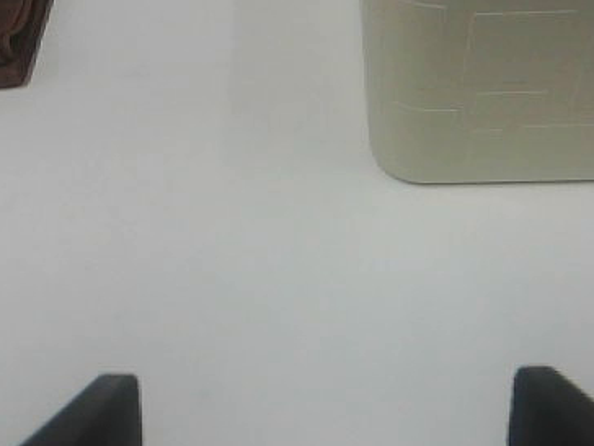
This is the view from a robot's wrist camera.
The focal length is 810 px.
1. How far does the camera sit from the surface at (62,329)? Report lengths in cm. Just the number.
42.2
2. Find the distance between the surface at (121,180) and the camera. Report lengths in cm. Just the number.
48.7
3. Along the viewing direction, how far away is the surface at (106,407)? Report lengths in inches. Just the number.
4.1
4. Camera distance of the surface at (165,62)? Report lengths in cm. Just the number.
55.4
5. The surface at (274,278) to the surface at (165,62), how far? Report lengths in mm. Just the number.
196
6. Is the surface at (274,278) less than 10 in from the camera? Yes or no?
No.
